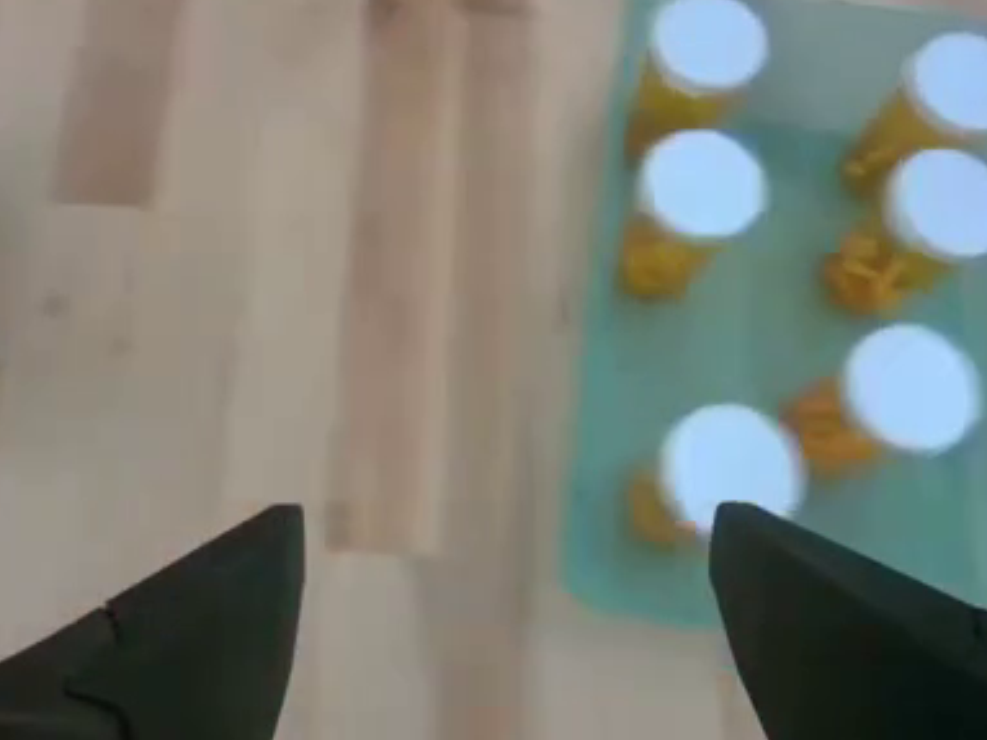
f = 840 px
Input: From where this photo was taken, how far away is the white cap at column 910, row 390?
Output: It's 0.291 meters away.
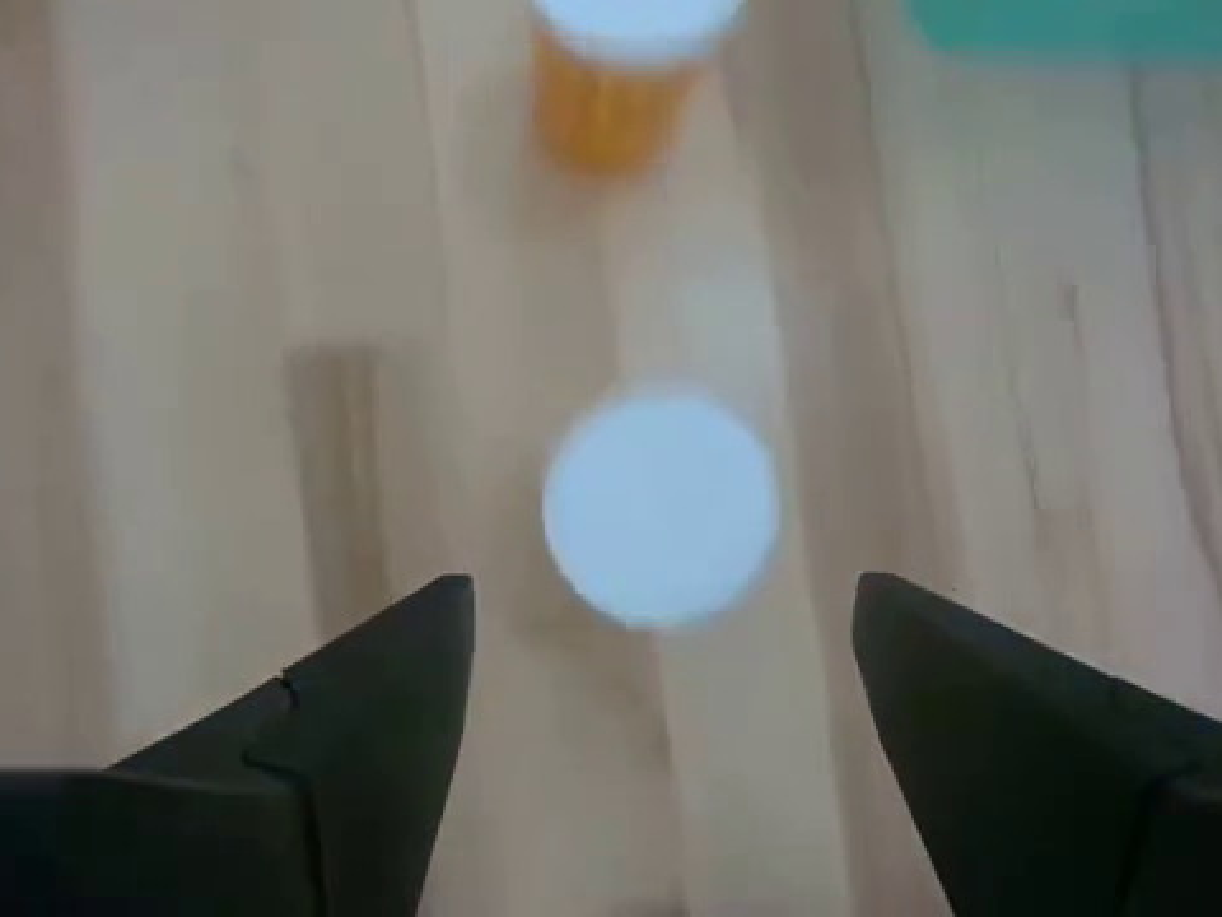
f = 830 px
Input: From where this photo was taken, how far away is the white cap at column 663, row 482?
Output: It's 0.162 meters away.
